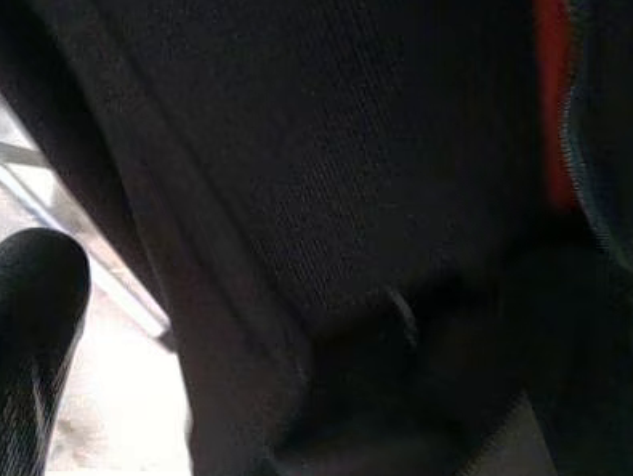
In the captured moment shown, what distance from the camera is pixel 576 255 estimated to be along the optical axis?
3.71 inches

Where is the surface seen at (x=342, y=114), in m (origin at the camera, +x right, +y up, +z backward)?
(0.003, 0.017, -0.091)

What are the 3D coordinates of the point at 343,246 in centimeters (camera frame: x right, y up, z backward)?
(0.4, -0.1, -9.8)

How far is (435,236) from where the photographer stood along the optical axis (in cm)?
9.7

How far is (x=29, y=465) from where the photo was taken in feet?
0.22

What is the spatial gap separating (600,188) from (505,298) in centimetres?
2.2

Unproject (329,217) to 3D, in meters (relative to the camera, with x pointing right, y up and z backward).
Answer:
(0.002, 0.003, -0.096)

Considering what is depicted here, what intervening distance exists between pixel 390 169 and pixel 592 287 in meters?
0.03

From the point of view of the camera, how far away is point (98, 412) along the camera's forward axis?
844 millimetres

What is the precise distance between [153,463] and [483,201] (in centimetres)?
79.6

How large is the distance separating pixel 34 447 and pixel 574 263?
0.07m

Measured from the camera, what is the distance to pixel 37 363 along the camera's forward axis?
7.0 cm

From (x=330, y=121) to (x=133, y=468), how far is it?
0.81 metres

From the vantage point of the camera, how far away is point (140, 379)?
0.85 metres

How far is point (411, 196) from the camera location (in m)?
0.09

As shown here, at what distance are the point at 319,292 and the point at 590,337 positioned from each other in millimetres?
39

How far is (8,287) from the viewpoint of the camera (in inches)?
2.97

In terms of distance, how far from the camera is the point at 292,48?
8.1 centimetres
